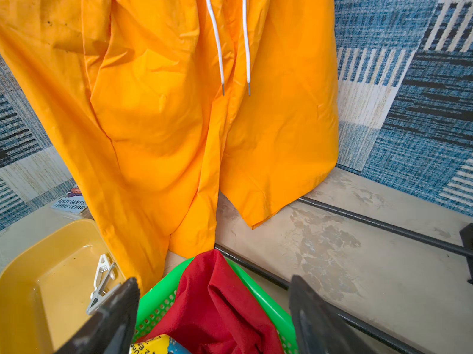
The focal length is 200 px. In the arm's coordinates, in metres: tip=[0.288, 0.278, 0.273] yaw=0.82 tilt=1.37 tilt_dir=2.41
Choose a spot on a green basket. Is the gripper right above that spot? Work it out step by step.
Green basket: at (158, 300)
Spot straight below the gripper: below the picture
Gap right in the picture ≈ -0.088 m
Gap up in the picture ≈ 0.065 m
Picture right, in the arm's axes = (cos(yaw), sin(yaw)) = (cos(0.82), sin(0.82)) = (0.682, 0.731)
Picture up, in the arm's axes = (-sin(yaw), cos(yaw)) = (-0.731, 0.682)
Move = gap right × picture right + gap up × picture up = -0.088 × (0.682, 0.731) + 0.065 × (-0.731, 0.682) = (-0.108, -0.020) m
Target = tip + move = (0.288, 0.278) + (-0.108, -0.020) = (0.180, 0.258) m
Length of the move = √((-0.108)² + (-0.020)²) = 0.110 m
Lined up (within 0.02 m)? 0.110 ≥ 0.02, so no
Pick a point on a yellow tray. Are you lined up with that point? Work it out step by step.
Yellow tray: at (45, 284)
Spot straight below the gripper: below the picture
Gap right in the picture ≈ -0.348 m
Gap up in the picture ≈ 0.134 m
Picture right, in the arm's axes = (cos(yaw), sin(yaw)) = (cos(0.82), sin(0.82)) = (0.682, 0.731)
Picture up, in the arm's axes = (-sin(yaw), cos(yaw)) = (-0.731, 0.682)
Move = gap right × picture right + gap up × picture up = -0.348 × (0.682, 0.731) + 0.134 × (-0.731, 0.682) = (-0.335, -0.163) m
Target = tip + move = (0.288, 0.278) + (-0.335, -0.163) = (-0.047, 0.115) m
Length of the move = √((-0.335)² + (-0.163)²) = 0.373 m
Lined up (within 0.02 m)? 0.373 ≥ 0.02, so no
